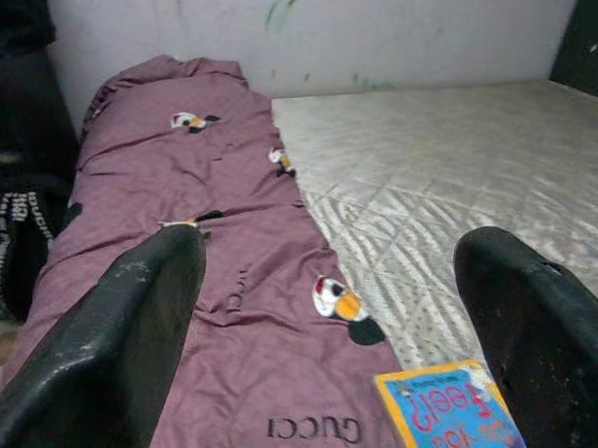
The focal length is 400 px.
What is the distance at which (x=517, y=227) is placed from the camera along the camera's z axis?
0.77 meters

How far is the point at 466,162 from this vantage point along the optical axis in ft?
3.27

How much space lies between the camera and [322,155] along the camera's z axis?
40.22 inches

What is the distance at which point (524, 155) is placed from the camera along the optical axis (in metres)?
1.04

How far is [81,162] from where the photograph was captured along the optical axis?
0.95 m

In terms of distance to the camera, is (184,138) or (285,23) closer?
(184,138)

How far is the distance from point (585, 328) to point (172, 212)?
0.76 meters

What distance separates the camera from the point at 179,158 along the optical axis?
3.029 feet

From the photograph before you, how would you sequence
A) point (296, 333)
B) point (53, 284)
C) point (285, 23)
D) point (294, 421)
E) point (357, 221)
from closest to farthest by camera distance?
1. point (294, 421)
2. point (296, 333)
3. point (53, 284)
4. point (357, 221)
5. point (285, 23)

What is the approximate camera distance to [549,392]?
6.6 cm

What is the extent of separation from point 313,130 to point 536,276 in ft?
3.68

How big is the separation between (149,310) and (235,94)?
3.934ft

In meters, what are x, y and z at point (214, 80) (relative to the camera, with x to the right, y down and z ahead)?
(-0.258, -0.438, 1.216)

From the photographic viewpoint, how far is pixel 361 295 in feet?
2.02

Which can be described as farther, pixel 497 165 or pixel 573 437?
pixel 497 165

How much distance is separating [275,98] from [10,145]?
78.8 cm

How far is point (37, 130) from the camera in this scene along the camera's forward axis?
3.319 feet

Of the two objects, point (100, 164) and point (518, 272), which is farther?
point (100, 164)

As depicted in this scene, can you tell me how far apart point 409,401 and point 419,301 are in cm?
18.9

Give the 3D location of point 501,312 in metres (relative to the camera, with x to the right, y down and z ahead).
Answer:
(0.041, 0.018, 0.080)

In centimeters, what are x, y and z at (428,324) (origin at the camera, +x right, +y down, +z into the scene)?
(18.6, 14.5, 57.0)

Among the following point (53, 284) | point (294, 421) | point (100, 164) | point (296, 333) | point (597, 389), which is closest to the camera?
point (597, 389)
